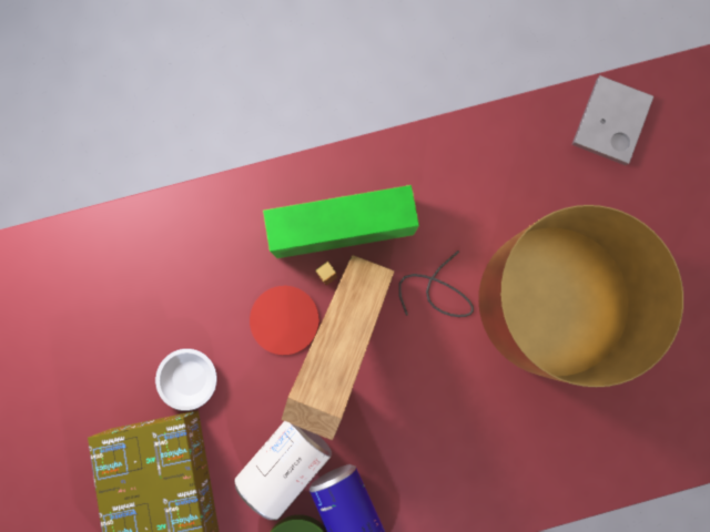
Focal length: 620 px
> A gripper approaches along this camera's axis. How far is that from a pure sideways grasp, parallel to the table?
84 degrees
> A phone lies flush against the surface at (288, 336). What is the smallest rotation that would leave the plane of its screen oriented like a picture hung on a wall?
90 degrees
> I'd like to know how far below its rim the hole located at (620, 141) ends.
7 millimeters
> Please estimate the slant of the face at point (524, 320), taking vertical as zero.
90 degrees
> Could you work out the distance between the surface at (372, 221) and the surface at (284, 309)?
177 millimeters
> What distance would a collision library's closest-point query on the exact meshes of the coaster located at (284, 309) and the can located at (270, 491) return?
83 millimeters
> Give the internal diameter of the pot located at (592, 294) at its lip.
208 millimeters
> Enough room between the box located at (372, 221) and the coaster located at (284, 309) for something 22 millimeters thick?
yes
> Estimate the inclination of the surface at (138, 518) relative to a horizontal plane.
0 degrees
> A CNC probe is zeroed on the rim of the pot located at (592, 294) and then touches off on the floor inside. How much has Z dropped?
137 millimeters
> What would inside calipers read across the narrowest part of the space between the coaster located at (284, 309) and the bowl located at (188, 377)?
64 millimeters
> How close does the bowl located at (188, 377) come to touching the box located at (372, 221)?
161 millimeters
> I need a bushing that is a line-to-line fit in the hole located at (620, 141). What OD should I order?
28 millimeters
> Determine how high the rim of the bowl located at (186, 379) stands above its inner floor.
17 millimeters
